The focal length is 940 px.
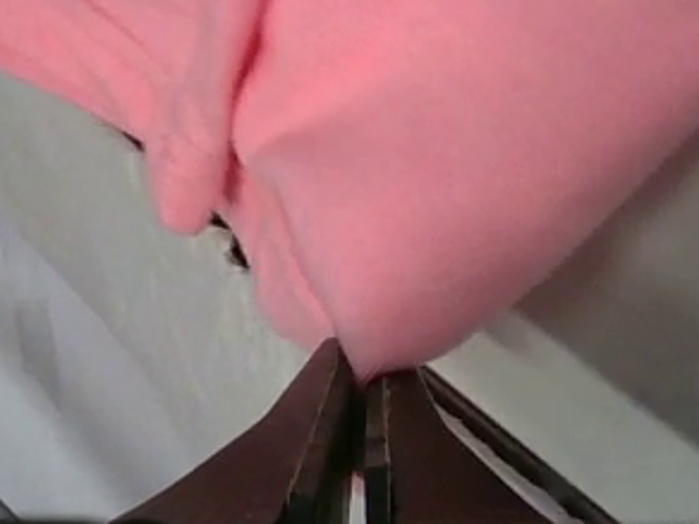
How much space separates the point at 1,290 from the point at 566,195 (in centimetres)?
36.4

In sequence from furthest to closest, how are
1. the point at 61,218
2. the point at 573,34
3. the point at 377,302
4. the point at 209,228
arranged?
the point at 61,218 > the point at 209,228 > the point at 377,302 > the point at 573,34

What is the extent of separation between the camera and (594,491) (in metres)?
0.161

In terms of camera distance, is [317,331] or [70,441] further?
[70,441]

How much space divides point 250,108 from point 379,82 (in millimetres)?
38

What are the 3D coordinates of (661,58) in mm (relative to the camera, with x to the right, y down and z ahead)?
(36, -23, 105)

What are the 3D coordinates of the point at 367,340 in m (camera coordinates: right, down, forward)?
(0.003, 0.012, 0.139)

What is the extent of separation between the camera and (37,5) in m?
0.208

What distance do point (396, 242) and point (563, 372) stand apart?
41 millimetres

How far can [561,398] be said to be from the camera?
15.8cm

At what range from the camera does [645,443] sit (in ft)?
0.482

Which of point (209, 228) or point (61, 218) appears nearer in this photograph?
point (209, 228)

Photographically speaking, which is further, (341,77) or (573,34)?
(341,77)

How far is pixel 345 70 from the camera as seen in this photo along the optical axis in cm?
14.1

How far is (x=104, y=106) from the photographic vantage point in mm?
211

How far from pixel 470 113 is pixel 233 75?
0.057 metres

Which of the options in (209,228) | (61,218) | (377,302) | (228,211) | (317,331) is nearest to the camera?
(377,302)

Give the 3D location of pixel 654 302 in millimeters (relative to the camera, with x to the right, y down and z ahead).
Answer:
(44, 6, 133)

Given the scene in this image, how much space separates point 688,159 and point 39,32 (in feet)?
0.490

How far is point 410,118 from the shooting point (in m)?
0.132

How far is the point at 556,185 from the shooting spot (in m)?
0.121

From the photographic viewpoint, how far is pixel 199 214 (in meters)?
0.196

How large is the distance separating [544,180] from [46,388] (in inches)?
15.06
